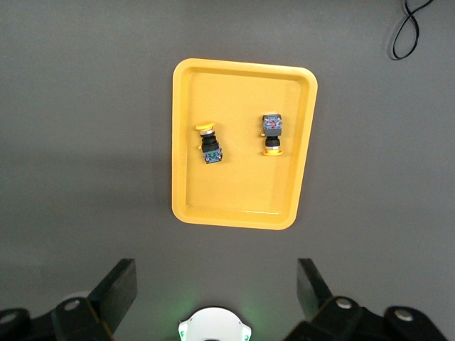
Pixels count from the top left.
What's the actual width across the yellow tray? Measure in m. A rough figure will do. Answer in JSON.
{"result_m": 0.26}

